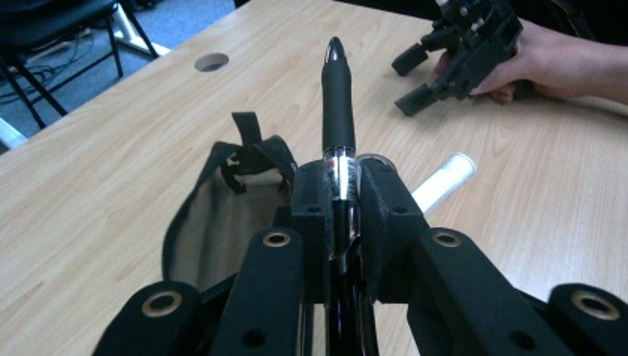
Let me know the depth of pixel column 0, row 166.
approx. 360 millimetres
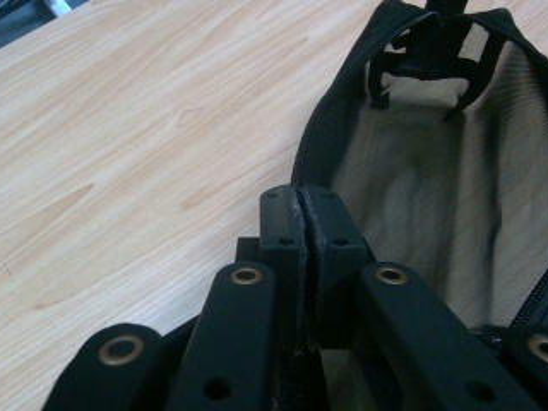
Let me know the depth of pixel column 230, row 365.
approx. 53 millimetres
